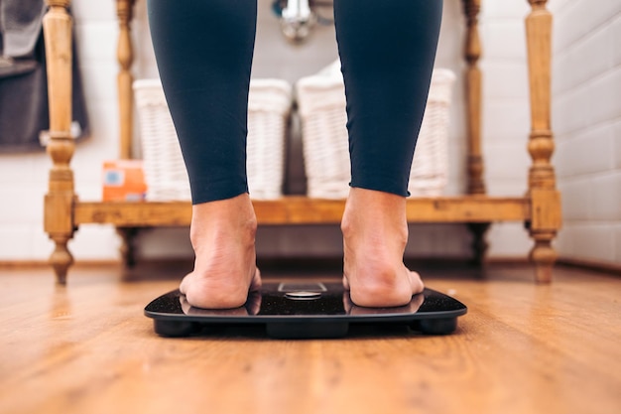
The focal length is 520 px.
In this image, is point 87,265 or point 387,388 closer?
point 387,388

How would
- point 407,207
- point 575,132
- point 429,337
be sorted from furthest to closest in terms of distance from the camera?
point 575,132, point 407,207, point 429,337

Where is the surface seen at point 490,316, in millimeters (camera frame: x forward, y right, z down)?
(750, 259, 157)

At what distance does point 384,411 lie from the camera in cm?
37

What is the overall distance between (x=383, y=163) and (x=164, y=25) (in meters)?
0.29

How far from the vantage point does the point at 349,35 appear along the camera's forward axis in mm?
591

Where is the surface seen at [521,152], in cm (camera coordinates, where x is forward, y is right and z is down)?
(162, 65, -17)

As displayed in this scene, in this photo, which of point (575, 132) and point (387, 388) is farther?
point (575, 132)

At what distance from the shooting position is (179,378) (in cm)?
45

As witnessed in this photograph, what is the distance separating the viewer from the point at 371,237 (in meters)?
0.64

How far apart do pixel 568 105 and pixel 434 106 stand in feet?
1.87

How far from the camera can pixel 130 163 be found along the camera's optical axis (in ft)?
4.43

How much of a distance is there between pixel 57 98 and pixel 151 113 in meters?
0.20

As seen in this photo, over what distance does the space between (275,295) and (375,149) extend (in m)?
0.28

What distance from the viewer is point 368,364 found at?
1.61 feet

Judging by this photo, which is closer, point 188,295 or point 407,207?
point 188,295

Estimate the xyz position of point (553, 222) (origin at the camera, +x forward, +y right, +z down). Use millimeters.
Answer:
(1121, 521, 34)

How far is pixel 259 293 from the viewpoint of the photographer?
78 centimetres

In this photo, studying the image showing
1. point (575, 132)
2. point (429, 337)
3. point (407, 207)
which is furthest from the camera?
point (575, 132)

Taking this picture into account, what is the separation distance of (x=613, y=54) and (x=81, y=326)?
1325 mm

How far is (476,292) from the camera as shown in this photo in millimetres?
1024

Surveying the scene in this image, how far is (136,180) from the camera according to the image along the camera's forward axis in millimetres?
1343

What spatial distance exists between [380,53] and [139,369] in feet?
1.35
